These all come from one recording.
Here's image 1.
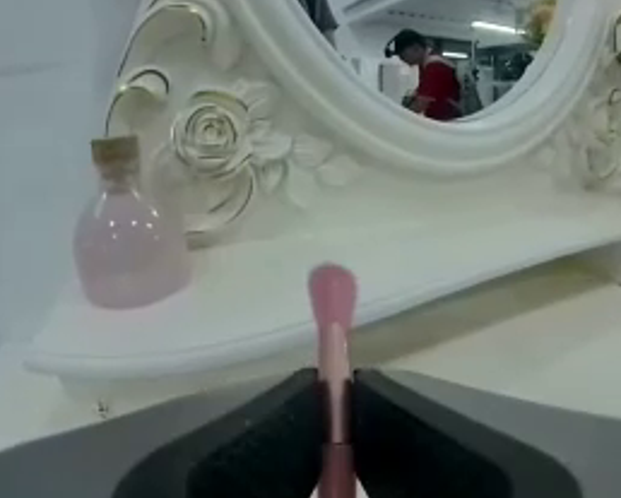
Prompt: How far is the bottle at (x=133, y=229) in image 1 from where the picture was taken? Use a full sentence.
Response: The bottle at (x=133, y=229) in image 1 is at a depth of 21.5 cm.

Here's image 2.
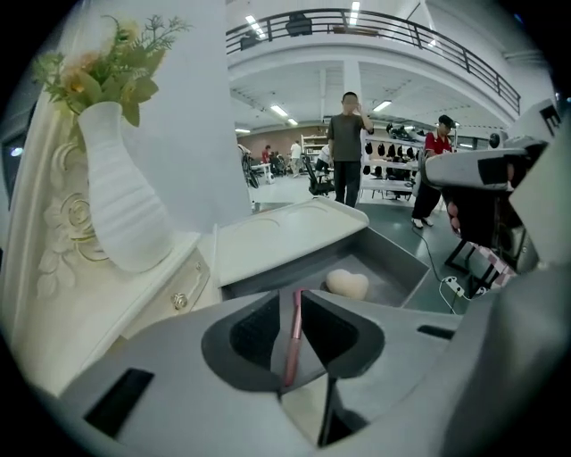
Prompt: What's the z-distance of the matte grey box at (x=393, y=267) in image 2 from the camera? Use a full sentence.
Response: The scene depth at the matte grey box at (x=393, y=267) in image 2 is 16.7 cm.

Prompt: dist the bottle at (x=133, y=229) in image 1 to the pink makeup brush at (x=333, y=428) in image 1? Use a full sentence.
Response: The real-world distance between the bottle at (x=133, y=229) in image 1 and the pink makeup brush at (x=333, y=428) in image 1 is approximately 17.2 cm.

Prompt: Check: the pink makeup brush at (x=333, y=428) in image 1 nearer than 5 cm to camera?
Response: No

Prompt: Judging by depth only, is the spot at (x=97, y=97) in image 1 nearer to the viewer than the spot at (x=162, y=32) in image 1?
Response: No

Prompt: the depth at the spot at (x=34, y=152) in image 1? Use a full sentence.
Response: The spot at (x=34, y=152) in image 1 lies at roughly 25.9 cm from the camera.

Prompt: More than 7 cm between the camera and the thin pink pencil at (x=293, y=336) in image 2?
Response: Yes

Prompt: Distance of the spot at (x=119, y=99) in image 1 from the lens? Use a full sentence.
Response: Relative to the camera, the spot at (x=119, y=99) in image 1 sits at a depth of 23.0 cm.

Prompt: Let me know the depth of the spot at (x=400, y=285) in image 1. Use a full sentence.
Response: Measured from the camera, the spot at (x=400, y=285) in image 1 is 23.9 cm away.

